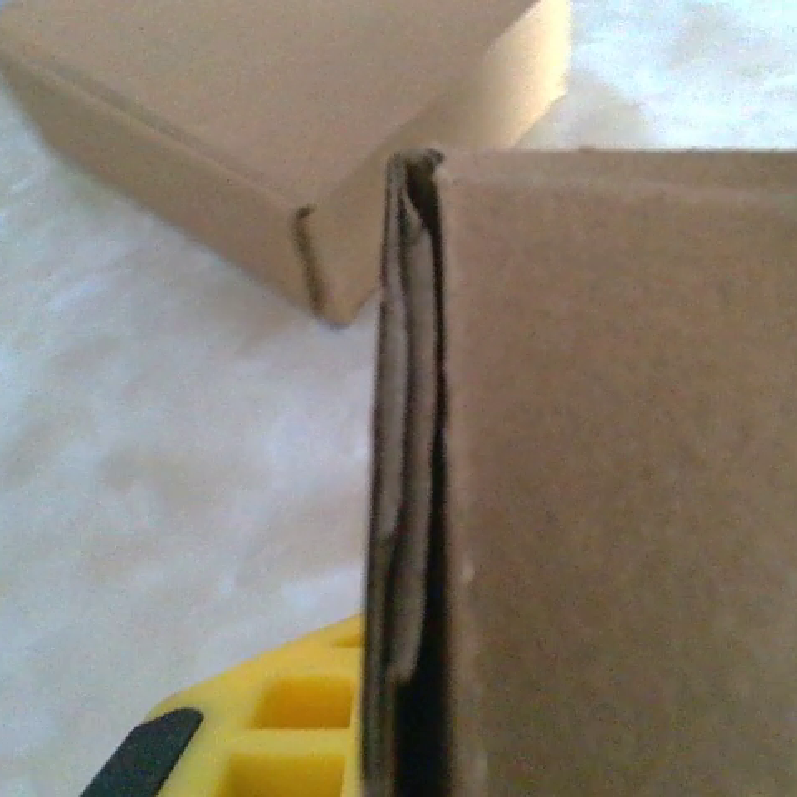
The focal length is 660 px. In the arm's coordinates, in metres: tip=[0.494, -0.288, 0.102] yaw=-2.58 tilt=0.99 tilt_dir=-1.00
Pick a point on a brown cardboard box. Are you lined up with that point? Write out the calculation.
Brown cardboard box: pixel (251, 120)
Where the gripper would land, going straight down: (424, 706)
Gap right in the picture ≈ -0.052 m
Gap up in the picture ≈ 0.154 m
Picture right, in the arm's axes = (cos(yaw), sin(yaw)) = (cos(-2.58), sin(-2.58)) = (-0.846, -0.533)
Picture up, in the arm's axes = (-sin(yaw), cos(yaw)) = (0.533, -0.846)
Move = gap right * picture right + gap up * picture up = -0.052 * (-0.846, -0.533) + 0.154 * (0.533, -0.846) = (0.126, -0.103) m
New position = tip + move = (0.494, -0.288) + (0.126, -0.103) = (0.620, -0.391) m
Distance to move = sqrt(0.126^2 + (-0.103)^2) = 0.163 m
Lined up (within 0.02 m)? 0.163 >= 0.02, so no
